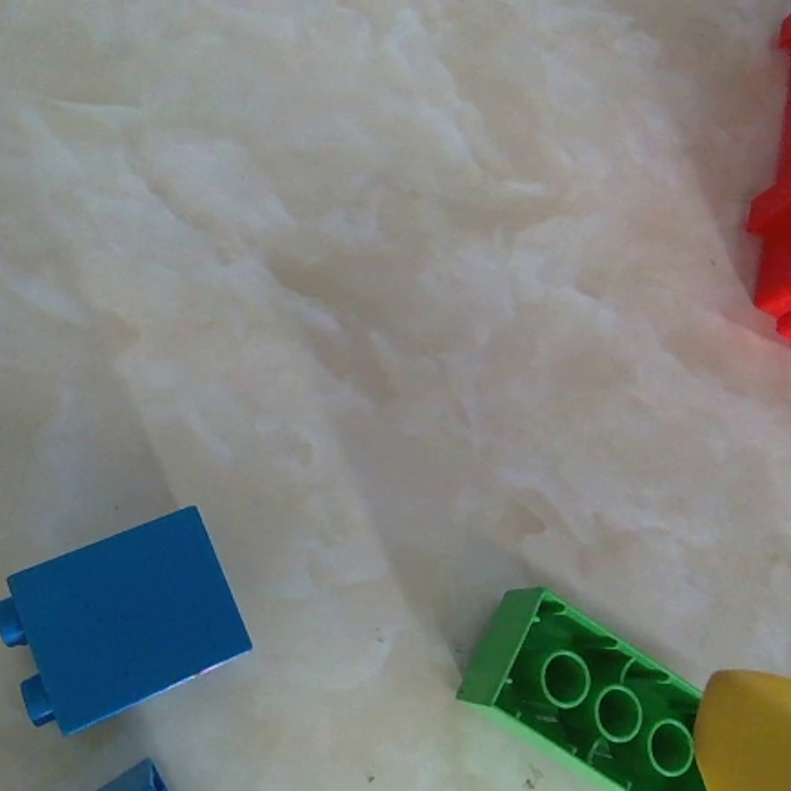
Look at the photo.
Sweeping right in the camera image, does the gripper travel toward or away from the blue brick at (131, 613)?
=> away from
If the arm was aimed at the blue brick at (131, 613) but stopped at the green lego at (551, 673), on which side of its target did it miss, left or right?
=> right
